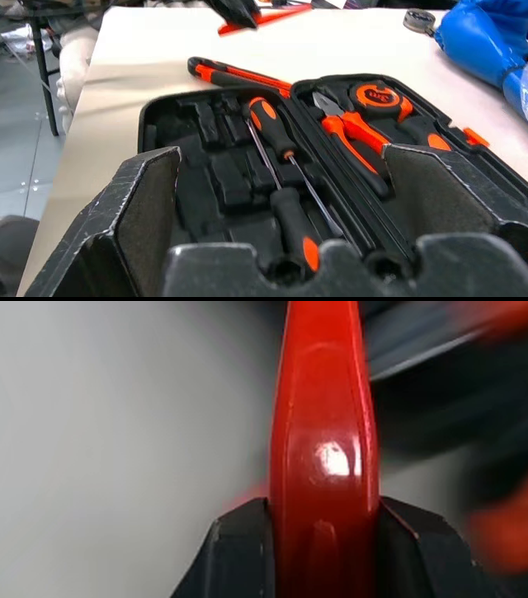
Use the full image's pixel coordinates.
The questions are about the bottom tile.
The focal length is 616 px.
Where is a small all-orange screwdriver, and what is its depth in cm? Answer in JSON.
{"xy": [322, 578], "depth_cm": 8.9}
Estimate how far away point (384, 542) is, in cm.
8.6
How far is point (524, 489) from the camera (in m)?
0.162
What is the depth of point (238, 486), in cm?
17.1
